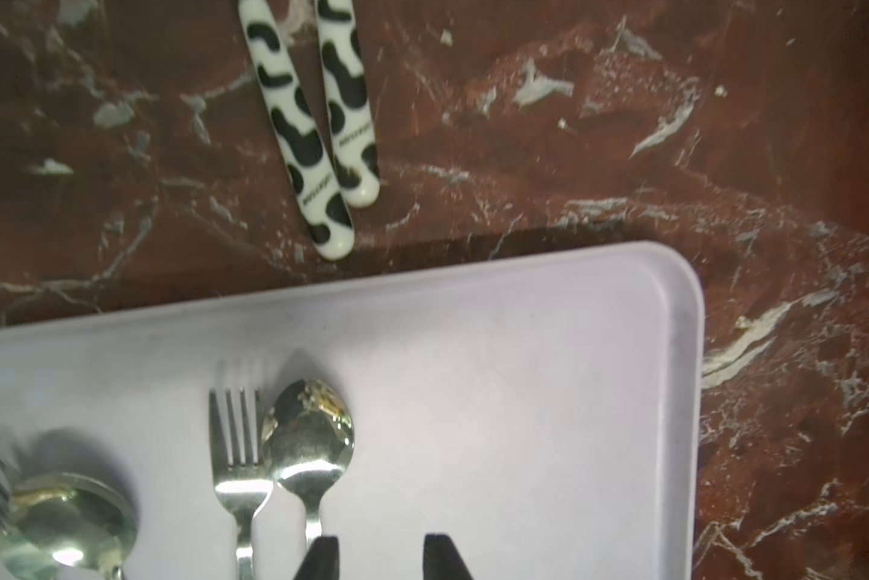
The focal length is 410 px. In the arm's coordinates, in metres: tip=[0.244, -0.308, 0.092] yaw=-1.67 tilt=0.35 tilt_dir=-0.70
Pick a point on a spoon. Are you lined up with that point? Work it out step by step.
Spoon: at (306, 430)
Spot straight below the gripper: (347, 431)
Gap right in the picture ~ -0.015 m
Gap up in the picture ~ 0.002 m
Picture right, in the arm's axes = (cos(yaw), sin(yaw)) = (cos(-1.67), sin(-1.67)) = (-0.099, -0.995)
Picture up, in the arm's axes = (-sin(yaw), cos(yaw)) = (0.995, -0.099)
Move = gap right * picture right + gap up * picture up = -0.015 * (-0.099, -0.995) + 0.002 * (0.995, -0.099) = (0.003, 0.015) m
New position = tip + move = (0.244, -0.308) + (0.003, 0.015) = (0.247, -0.293) m
Length of the move = sqrt(0.003**2 + 0.015**2) = 0.015 m
Lined up (within 0.02 m)? 0.015 < 0.02, so yes
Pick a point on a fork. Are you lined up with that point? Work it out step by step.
Fork: at (242, 483)
Spot straight below the gripper: (347, 431)
Gap right in the picture ~ -0.042 m
Gap up in the picture ~ -0.023 m
Picture right, in the arm's axes = (cos(yaw), sin(yaw)) = (cos(-1.67), sin(-1.67)) = (-0.099, -0.995)
Picture up, in the arm's axes = (-sin(yaw), cos(yaw)) = (0.995, -0.099)
Move = gap right * picture right + gap up * picture up = -0.042 * (-0.099, -0.995) + (-0.023) * (0.995, -0.099) = (-0.019, 0.044) m
New position = tip + move = (0.244, -0.308) + (-0.019, 0.044) = (0.225, -0.264) m
Length of the move = sqrt((-0.019)**2 + 0.044**2) = 0.048 m
Lined up (within 0.02 m)? 0.048 >= 0.02, so no
